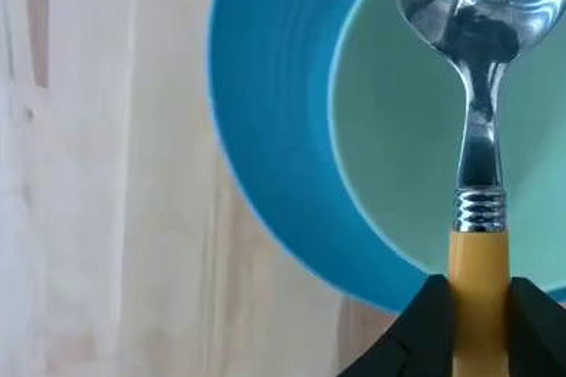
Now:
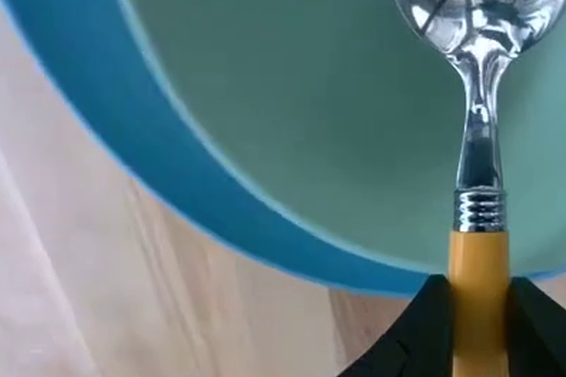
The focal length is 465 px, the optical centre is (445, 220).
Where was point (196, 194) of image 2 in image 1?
[278, 214]
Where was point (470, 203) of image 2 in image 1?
moved
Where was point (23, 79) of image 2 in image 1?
[167, 113]
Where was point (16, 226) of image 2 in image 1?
[108, 216]
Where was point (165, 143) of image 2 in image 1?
[266, 175]
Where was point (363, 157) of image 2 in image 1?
[420, 205]
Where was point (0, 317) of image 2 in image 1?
[55, 290]
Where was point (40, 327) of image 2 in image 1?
[85, 304]
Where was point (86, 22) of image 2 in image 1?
[244, 89]
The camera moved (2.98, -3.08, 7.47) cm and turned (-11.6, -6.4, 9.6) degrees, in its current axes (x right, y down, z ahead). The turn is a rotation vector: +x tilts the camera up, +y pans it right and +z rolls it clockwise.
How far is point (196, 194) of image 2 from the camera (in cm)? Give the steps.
Match in image 1: (278, 214)
Lens distortion: small
With the camera's turn undone = (278, 214) rotated by (11.6, 6.4, -9.6) degrees = (326, 144)
Parallax in x = 326 - 196 = 130 px
Pixels from centre = 326 - 445 = -119 px
Depth = (focal length × move right - pixels from centre × move ahead) / parallax = (465 × 2.98 - (-119) × 7.47) / 130 = (1385.7 - (-888.93)) / 130 = 2274.63 / 130 = 17.5 cm
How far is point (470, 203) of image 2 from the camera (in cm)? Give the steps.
Match in image 1: it moved, so can't triangulate
Estimated depth ≈ 9.8 cm
